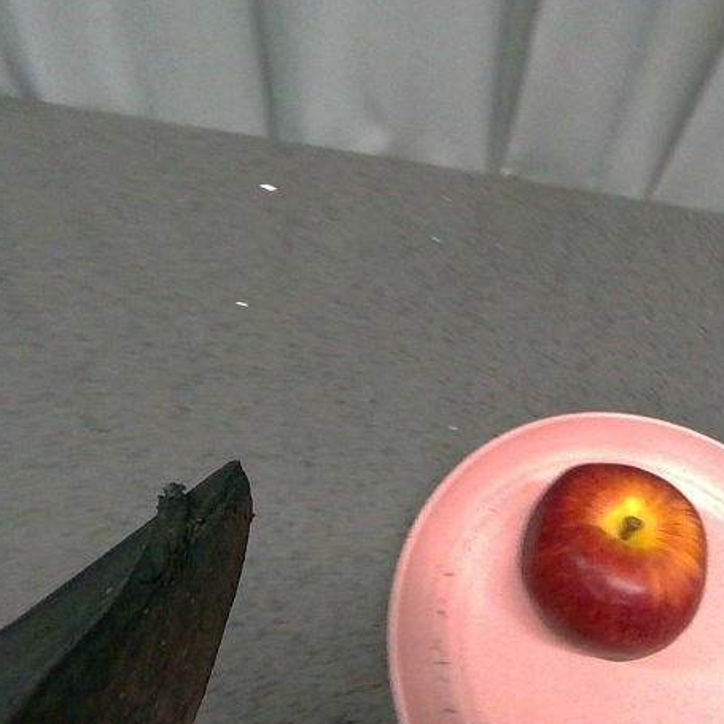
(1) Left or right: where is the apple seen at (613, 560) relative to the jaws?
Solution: Right
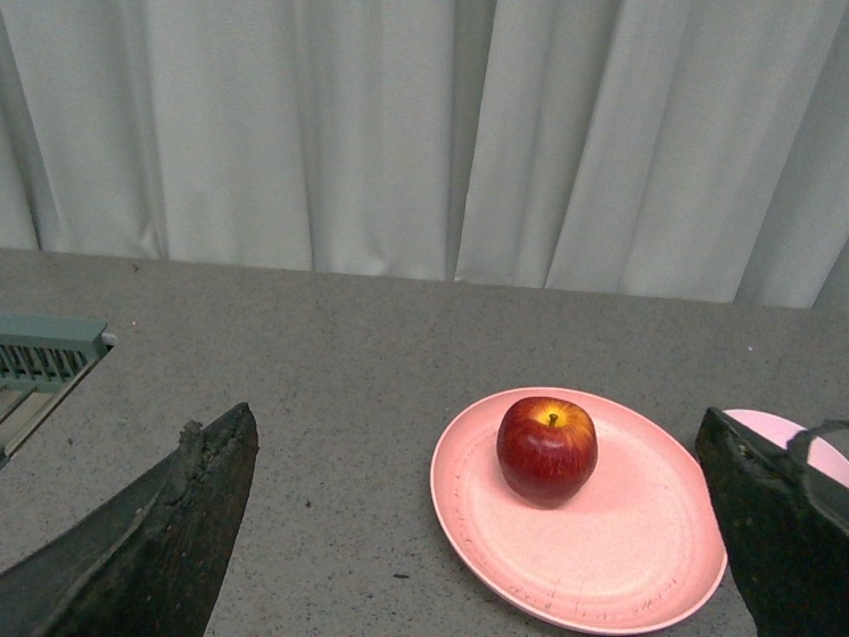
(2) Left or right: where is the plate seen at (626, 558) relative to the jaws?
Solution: Right
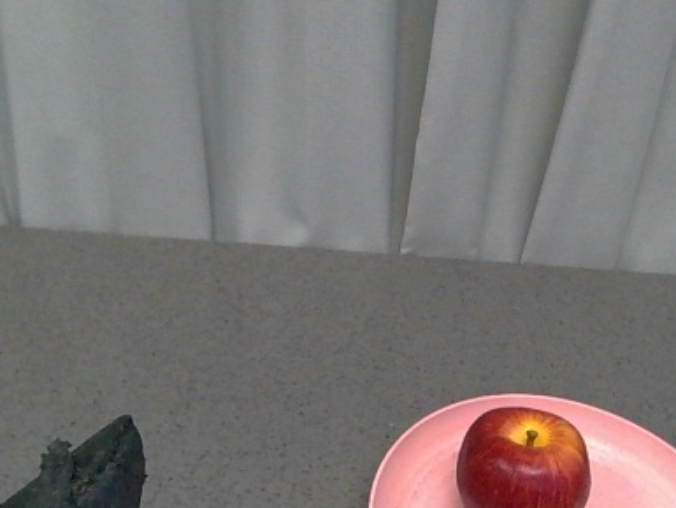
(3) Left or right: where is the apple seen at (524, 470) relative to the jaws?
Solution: Right
